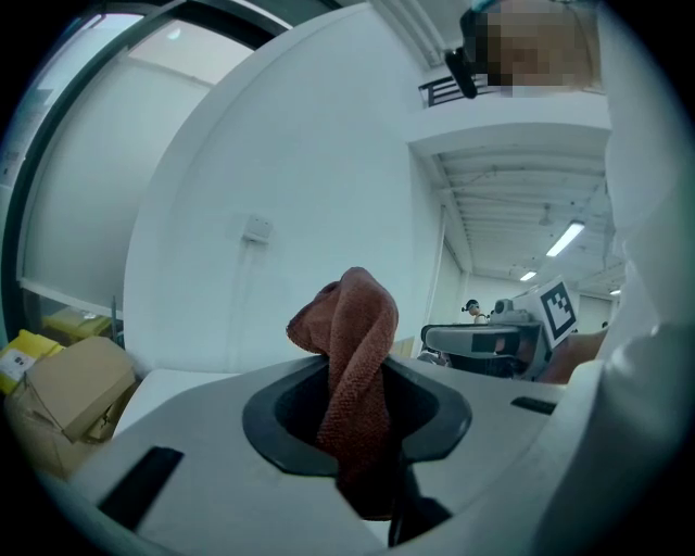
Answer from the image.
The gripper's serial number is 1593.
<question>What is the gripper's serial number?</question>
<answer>The gripper's serial number is 1593.</answer>
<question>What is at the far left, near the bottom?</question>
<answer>It is a brown cardboard box, with some yellow packaging beside it.</answer>
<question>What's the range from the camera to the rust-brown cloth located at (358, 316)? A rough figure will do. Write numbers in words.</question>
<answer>Ten centimetres</answer>
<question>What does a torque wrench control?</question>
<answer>How tightly a fastener is turned</answer>
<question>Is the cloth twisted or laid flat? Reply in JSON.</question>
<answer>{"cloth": "twisted"}</answer>
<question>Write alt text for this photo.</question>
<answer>A fisheye view of a gripper holding a twisted brown cloth in a white-walled room.</answer>
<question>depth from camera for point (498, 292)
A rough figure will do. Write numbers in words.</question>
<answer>Three hundred forty-five centimetres</answer>
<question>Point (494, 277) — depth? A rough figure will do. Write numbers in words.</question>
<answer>Three hundred sixty-six centimetres</answer>
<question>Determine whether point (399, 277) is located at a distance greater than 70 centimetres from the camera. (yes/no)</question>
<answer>Yes</answer>
